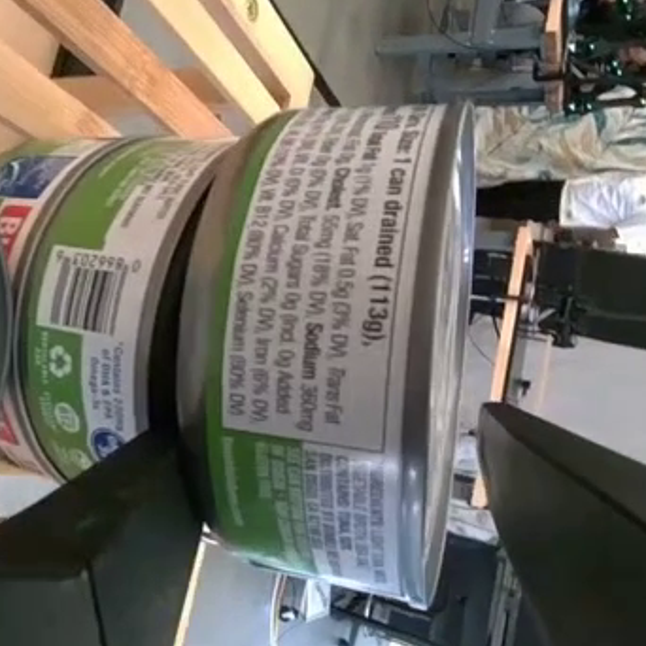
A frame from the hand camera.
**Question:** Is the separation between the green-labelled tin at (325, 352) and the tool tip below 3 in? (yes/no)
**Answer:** yes

